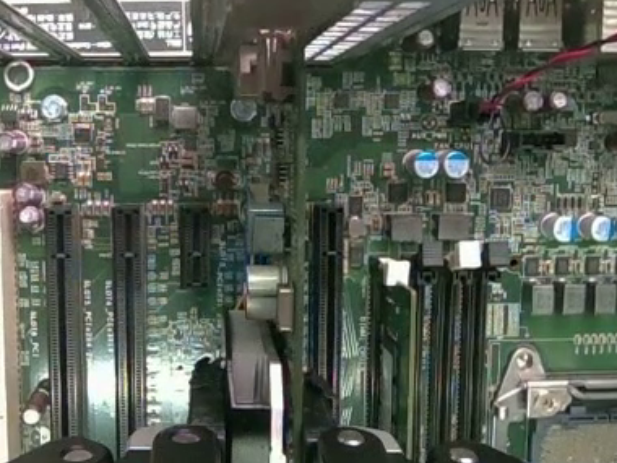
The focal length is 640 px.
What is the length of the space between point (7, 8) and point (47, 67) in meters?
0.081

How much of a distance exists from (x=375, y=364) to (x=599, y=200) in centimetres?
9.1

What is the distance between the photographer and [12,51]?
16.9 centimetres

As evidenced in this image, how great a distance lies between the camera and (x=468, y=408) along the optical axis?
22.2 cm

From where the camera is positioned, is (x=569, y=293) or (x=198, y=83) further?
(x=569, y=293)

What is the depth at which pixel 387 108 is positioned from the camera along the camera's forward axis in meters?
0.204

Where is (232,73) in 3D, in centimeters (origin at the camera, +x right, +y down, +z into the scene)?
(-2.2, -4.6, 18.2)

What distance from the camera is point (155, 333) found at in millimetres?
201

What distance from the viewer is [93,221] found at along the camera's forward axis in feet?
0.634

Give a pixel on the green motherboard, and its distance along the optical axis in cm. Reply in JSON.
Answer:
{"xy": [146, 143], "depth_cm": 19.3}

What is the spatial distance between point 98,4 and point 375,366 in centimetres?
14.8

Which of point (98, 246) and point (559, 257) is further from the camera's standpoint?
point (559, 257)

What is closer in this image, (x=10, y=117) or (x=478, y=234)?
(x=10, y=117)

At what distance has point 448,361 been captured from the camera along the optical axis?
218 millimetres

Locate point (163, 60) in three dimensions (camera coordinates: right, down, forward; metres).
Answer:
(-0.044, -0.052, 0.187)

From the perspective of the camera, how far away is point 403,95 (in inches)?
8.06

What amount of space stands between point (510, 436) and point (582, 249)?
66 millimetres

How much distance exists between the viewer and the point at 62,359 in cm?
19.7
